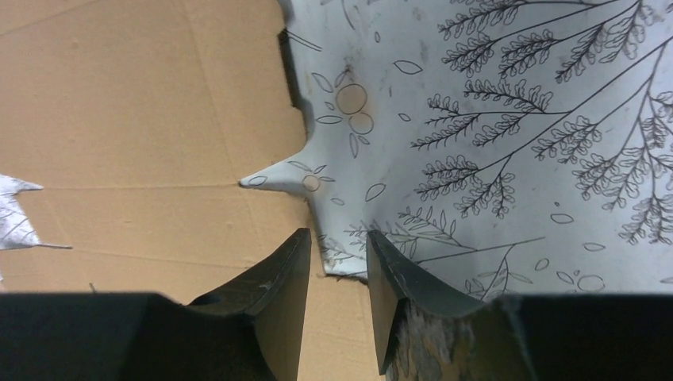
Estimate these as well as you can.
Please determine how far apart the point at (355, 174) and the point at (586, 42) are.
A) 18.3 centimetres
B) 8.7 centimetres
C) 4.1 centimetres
B
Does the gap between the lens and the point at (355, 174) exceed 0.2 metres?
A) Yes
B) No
B
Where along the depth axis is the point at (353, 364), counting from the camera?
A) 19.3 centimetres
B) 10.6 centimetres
A
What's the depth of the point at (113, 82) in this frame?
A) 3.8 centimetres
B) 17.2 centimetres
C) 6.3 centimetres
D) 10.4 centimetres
B
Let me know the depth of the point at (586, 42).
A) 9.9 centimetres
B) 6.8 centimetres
A
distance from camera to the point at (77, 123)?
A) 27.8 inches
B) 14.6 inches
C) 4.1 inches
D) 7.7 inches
D
